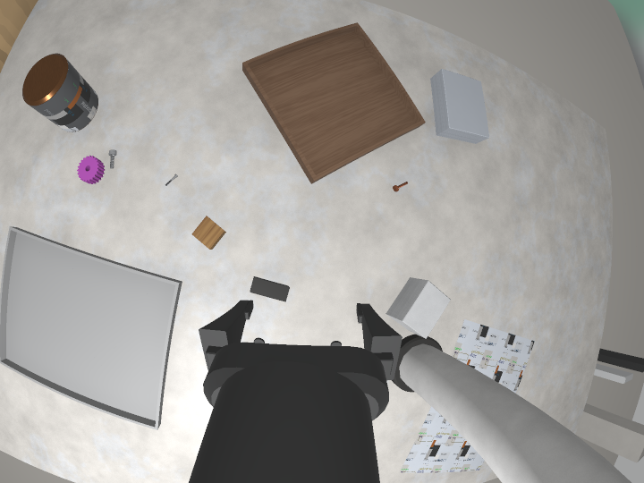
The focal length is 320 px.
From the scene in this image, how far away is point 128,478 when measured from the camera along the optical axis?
0.343 metres

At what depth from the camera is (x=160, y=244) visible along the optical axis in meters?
0.376

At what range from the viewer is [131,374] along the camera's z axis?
35.7cm

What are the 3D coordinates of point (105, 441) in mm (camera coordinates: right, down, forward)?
(-334, 307, 340)

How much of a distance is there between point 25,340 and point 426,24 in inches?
34.23

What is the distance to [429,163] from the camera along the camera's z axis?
467 millimetres

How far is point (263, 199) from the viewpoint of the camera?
1.340 feet

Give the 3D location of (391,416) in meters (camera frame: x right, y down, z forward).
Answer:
(0.110, 0.276, 0.442)

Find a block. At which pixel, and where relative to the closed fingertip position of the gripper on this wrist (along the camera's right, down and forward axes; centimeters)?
[269, 289], offset (-5.4, 2.1, 19.9)

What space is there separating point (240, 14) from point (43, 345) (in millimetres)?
591

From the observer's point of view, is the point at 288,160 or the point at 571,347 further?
the point at 571,347

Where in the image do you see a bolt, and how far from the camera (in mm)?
[396,187], 441 mm

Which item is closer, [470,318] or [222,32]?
[222,32]

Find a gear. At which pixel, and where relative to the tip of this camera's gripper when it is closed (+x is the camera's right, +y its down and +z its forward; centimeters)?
[90,170], offset (-29.5, -13.3, 14.7)

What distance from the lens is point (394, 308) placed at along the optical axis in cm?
43.2

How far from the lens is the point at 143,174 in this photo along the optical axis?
1.222 feet

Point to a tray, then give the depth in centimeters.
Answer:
(332,98), 43.1 centimeters

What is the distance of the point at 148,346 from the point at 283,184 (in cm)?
28.5

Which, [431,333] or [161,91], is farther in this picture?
[431,333]

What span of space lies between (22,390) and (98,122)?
443 mm

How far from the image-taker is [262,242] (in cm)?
40.7

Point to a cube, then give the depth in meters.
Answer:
[208, 233], 0.364 meters
